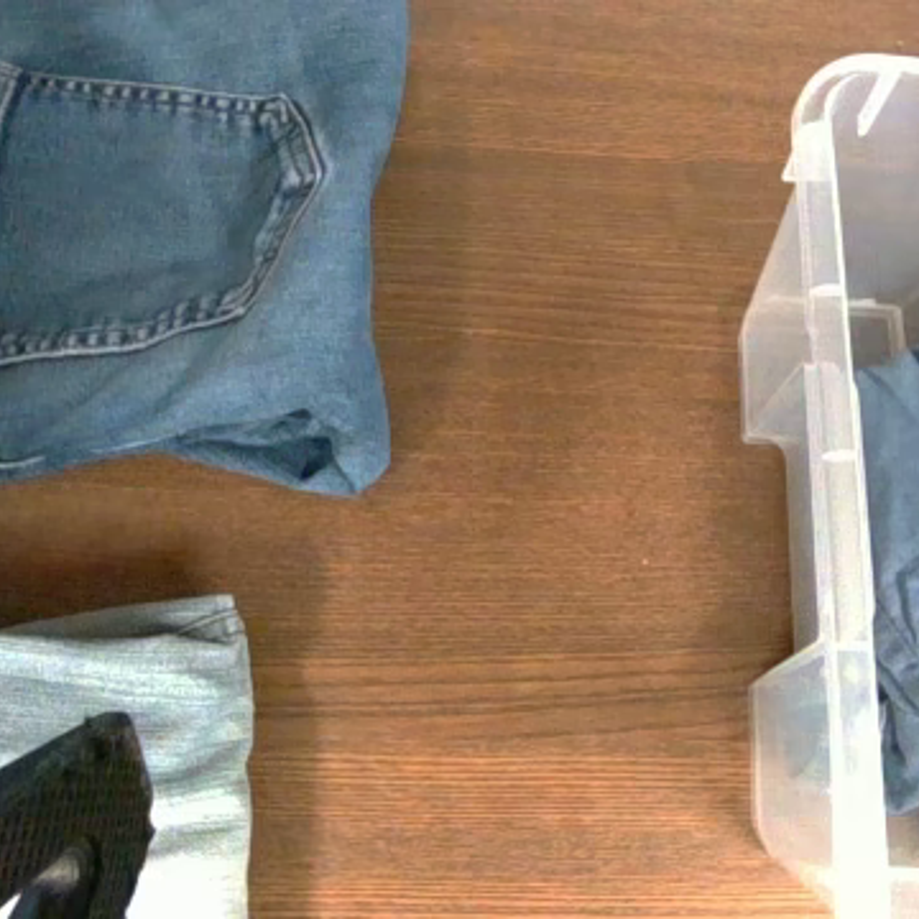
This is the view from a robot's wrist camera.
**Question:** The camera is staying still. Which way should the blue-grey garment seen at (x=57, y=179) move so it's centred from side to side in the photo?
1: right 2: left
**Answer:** 1: right

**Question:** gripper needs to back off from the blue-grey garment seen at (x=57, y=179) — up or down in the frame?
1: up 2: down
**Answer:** 2: down

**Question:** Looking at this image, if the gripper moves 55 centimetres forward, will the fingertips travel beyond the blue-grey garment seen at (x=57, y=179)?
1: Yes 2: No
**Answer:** 1: Yes

